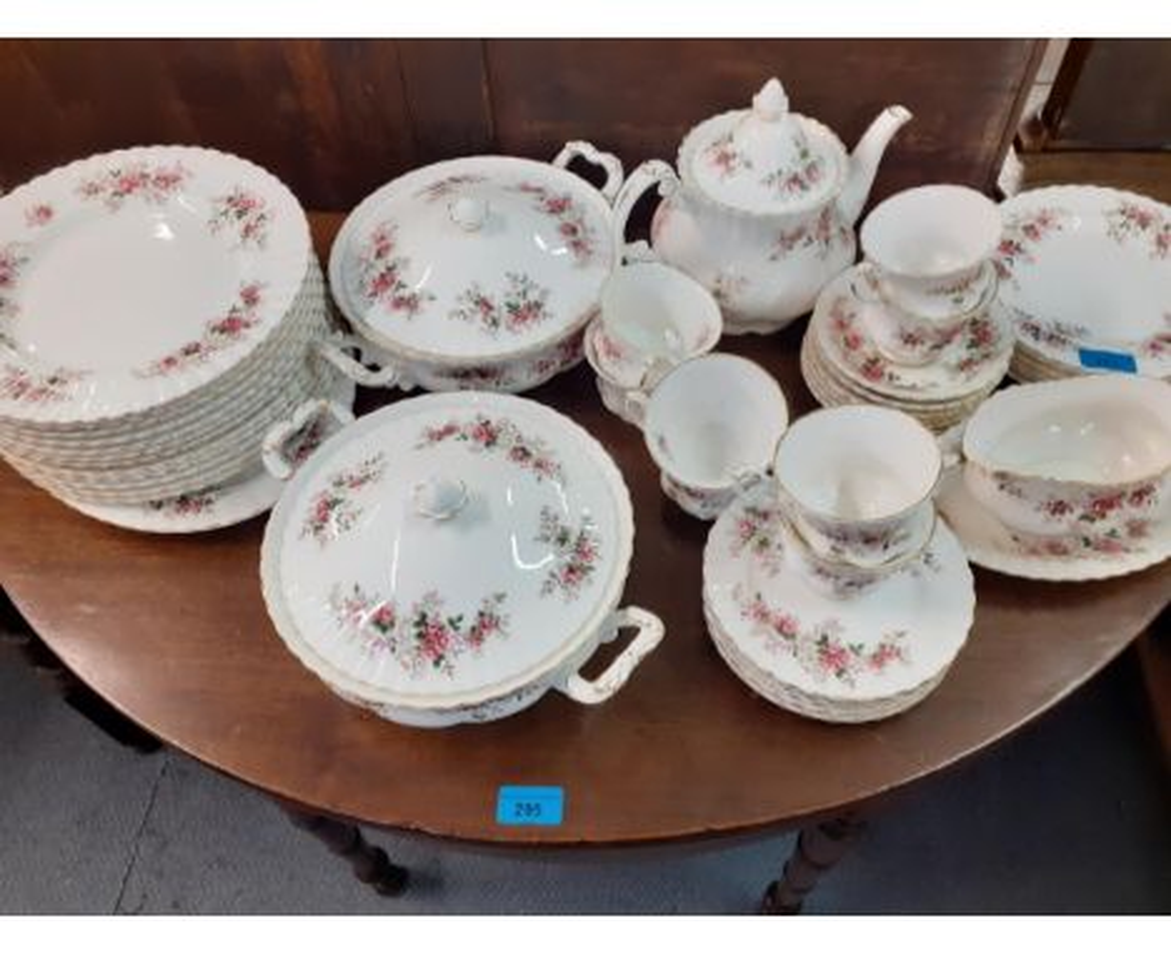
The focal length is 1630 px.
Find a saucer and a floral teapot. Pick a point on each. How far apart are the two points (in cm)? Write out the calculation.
Saucer: pixel (829, 626), depth ≈ 105.4 cm
Floral teapot: pixel (761, 206), depth ≈ 112.1 cm
Difference across the image ≈ 28.5 cm
Depth difference = 112.1 - 105.4 = 6.7 cm
Distance = √(difference across the image² + depth difference²) = √(28.5² + 6.7²) = 29.3 cm
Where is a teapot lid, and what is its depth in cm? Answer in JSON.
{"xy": [764, 156], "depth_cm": 111.6}
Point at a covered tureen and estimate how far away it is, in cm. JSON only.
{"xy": [456, 559], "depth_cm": 101.6}
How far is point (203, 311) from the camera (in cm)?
110.9
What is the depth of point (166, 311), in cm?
111.1
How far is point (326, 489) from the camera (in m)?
1.067
